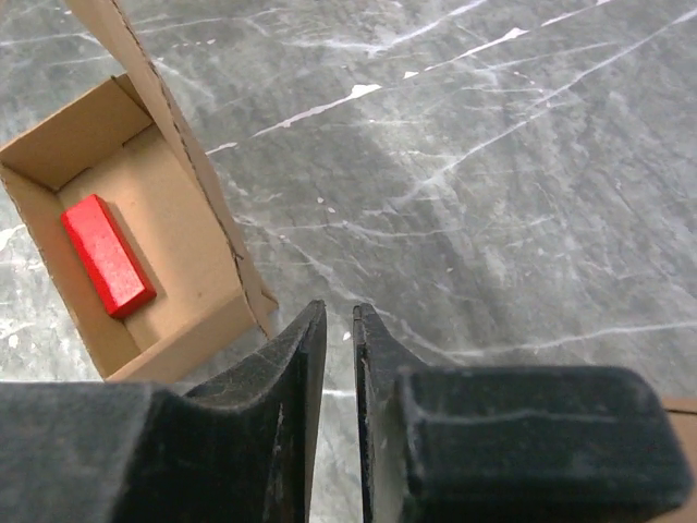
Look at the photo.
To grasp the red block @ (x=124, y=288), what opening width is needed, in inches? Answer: around 1.2 inches
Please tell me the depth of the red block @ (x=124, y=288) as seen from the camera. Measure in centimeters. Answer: around 27.1 centimeters
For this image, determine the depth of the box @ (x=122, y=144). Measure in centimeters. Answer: around 31.7 centimeters
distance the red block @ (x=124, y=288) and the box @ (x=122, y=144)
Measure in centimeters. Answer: around 11.7 centimeters
